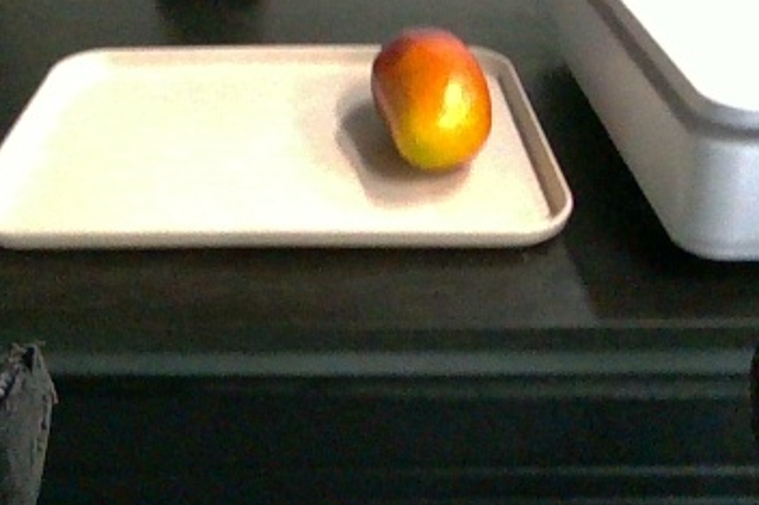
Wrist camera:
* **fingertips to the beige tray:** 42.3 cm
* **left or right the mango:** right
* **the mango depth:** 45.7 cm
